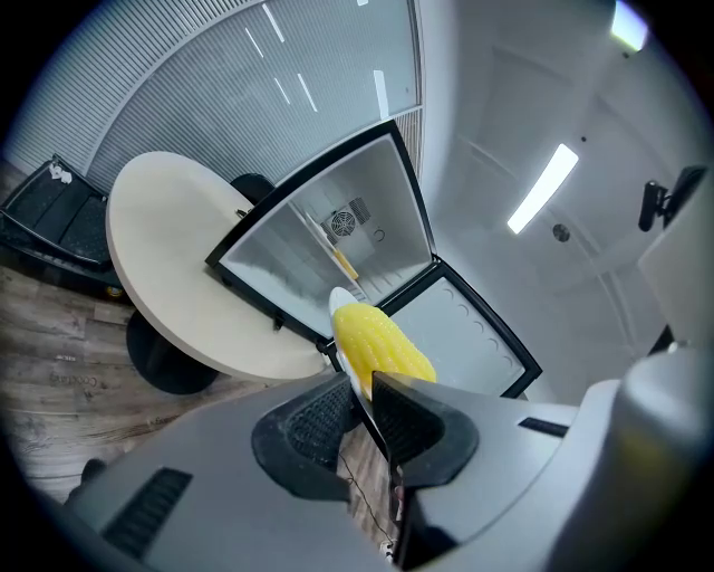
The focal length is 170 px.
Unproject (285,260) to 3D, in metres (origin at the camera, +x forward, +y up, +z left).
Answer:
(0.514, 0.084, 0.241)

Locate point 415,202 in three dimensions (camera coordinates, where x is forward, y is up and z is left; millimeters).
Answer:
(352, 193, -128)

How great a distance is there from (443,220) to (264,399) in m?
3.451

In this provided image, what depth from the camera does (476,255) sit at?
246.2cm

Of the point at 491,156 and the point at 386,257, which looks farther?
the point at 491,156

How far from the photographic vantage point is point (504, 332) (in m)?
0.330

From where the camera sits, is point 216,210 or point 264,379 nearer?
point 264,379

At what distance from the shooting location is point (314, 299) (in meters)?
0.583

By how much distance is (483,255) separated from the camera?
2.412m

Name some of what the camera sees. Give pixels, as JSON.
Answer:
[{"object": "corn", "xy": [383, 346]}]

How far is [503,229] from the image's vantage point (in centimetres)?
215.4

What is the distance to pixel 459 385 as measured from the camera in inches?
13.01

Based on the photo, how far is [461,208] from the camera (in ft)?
8.770

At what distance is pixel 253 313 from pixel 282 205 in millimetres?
241

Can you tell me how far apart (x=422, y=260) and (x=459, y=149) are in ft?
7.959

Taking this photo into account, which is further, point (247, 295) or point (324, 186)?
point (324, 186)

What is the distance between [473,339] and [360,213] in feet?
1.610

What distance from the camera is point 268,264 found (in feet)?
1.407
